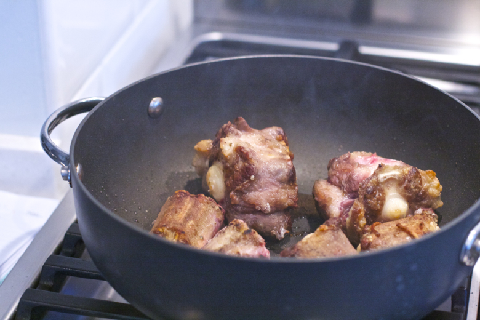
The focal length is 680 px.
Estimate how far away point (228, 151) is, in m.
0.516
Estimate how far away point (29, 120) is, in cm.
59.7
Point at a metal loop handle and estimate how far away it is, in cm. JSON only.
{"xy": [58, 120], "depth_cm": 48.9}
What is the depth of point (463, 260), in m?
0.399
